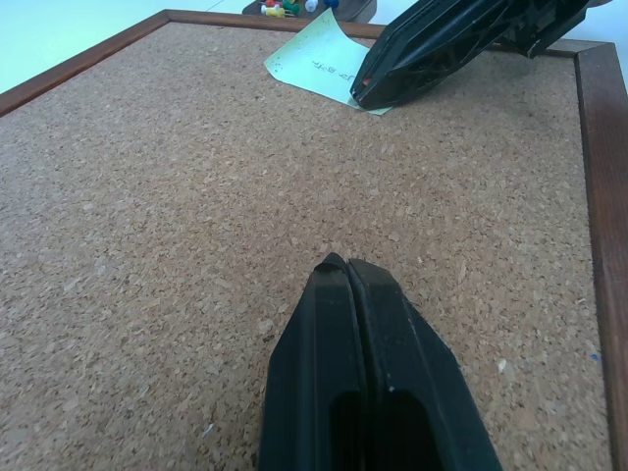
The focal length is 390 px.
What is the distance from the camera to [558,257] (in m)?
0.11

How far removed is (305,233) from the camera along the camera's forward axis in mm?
123

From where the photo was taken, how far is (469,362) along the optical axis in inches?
3.59

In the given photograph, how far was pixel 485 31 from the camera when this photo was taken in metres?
0.16

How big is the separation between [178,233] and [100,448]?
0.06m

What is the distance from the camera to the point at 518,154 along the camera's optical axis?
0.14 m

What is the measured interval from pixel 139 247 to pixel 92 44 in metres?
0.23

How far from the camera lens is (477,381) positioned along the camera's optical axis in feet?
0.29

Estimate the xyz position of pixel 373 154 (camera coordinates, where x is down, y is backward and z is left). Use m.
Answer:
(-0.032, -0.150, -0.023)

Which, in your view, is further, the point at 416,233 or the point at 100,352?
the point at 416,233

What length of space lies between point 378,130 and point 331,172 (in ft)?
0.11

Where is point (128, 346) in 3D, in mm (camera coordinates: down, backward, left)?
(28, -99, 48)

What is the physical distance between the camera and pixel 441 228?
0.12 metres

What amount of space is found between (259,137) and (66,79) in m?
0.14

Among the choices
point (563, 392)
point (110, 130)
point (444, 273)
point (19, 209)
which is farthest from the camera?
point (110, 130)

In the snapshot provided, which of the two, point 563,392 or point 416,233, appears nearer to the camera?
point 563,392

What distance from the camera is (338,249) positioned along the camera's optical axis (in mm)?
118

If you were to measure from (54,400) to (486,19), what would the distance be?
0.631ft

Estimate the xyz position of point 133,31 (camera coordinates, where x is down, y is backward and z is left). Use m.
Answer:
(-0.141, -0.261, 0.123)

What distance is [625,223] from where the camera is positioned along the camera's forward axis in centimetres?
11.7

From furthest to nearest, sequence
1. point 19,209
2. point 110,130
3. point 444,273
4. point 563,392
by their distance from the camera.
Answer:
point 110,130 > point 19,209 > point 444,273 > point 563,392

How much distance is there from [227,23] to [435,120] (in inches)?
6.89
